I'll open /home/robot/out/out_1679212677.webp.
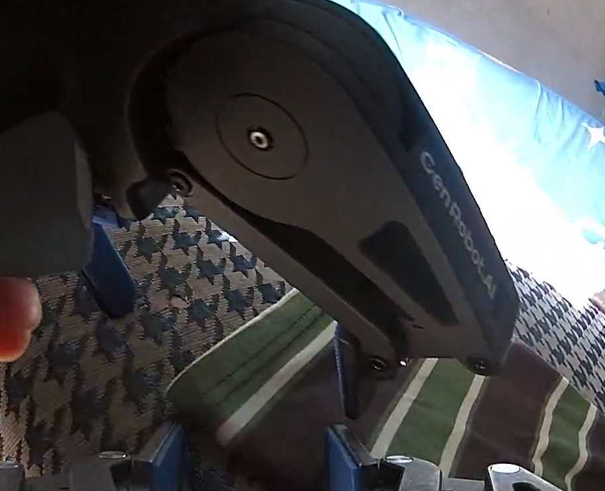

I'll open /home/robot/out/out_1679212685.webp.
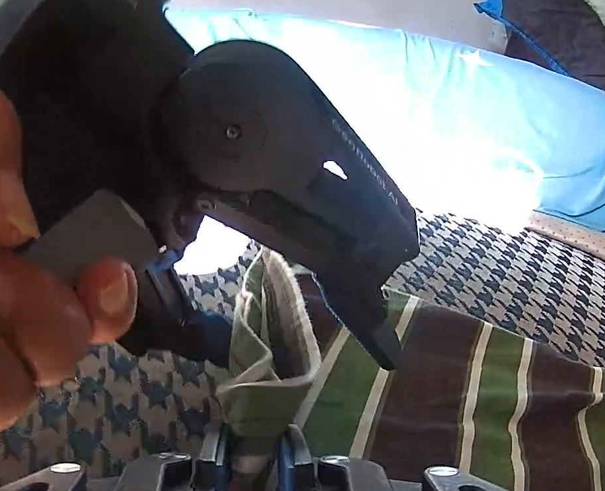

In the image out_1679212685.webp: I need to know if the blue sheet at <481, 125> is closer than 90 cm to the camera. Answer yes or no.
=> yes
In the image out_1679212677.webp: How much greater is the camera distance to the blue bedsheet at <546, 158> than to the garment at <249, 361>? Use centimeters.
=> 34.6 cm
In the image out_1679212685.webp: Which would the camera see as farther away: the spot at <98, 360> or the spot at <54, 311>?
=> the spot at <98, 360>
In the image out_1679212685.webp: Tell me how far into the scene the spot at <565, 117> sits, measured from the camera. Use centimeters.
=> 47.5 cm
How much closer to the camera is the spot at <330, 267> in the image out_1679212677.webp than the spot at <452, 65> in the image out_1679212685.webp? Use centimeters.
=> 41.8 cm
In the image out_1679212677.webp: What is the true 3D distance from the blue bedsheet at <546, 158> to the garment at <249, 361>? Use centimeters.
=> 49.1 cm
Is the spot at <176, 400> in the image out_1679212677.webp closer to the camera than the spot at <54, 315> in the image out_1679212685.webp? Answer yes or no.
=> no
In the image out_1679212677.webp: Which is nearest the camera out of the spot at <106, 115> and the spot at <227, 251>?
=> the spot at <106, 115>
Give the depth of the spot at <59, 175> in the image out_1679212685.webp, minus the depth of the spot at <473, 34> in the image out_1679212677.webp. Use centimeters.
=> -100.4 cm
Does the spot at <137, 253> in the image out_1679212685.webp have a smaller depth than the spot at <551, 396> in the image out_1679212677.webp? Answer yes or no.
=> yes
